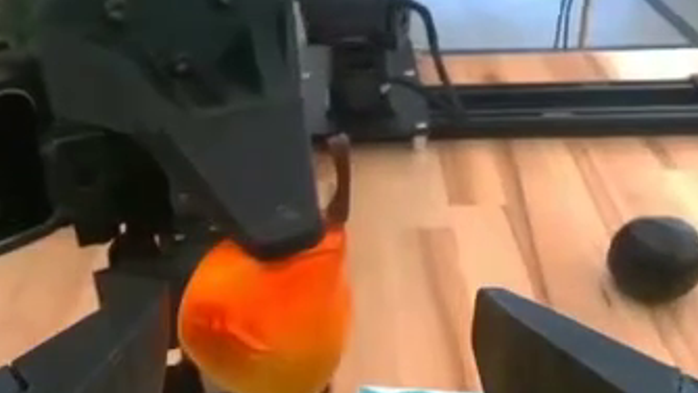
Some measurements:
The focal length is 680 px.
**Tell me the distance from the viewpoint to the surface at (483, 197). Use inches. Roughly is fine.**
23 inches

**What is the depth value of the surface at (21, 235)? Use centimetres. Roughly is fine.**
18 centimetres

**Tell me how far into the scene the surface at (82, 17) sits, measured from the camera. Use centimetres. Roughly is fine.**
14 centimetres

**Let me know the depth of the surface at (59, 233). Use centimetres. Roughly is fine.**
53 centimetres

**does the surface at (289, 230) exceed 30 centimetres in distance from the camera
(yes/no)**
no

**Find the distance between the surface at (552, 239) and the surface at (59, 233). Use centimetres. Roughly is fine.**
39 centimetres

